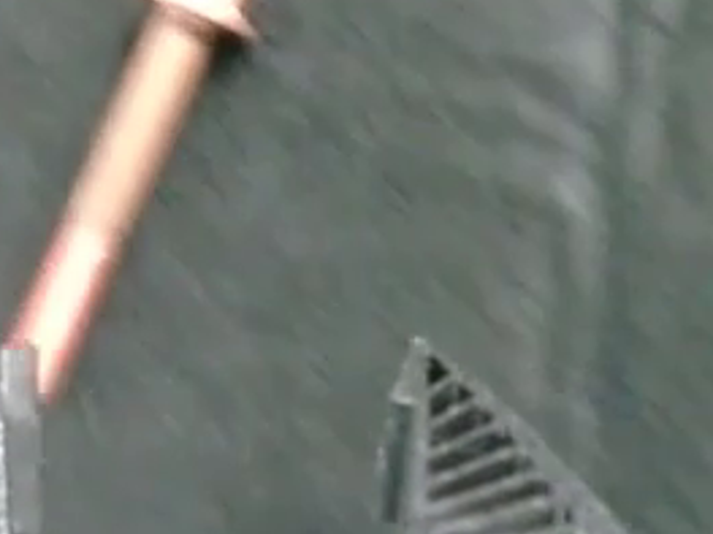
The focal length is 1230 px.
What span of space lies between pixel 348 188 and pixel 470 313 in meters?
0.03

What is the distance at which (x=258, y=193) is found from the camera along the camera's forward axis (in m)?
0.18

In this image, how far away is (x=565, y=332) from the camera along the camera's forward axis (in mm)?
168

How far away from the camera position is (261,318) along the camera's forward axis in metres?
0.18

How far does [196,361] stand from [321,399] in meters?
0.02

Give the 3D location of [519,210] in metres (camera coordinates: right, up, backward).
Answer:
(0.021, 0.008, -0.172)

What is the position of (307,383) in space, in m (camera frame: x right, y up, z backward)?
(-0.007, -0.017, -0.179)

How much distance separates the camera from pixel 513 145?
17.2cm

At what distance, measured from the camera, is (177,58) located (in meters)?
0.18

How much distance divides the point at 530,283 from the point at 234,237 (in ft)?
0.14

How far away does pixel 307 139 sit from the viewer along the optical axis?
0.18 m

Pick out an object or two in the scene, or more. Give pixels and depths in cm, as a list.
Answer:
- copper bolt (134, 150): 18.4 cm

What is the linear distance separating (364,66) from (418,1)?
12mm

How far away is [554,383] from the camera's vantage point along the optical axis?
0.551 ft

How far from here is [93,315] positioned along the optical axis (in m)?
0.19
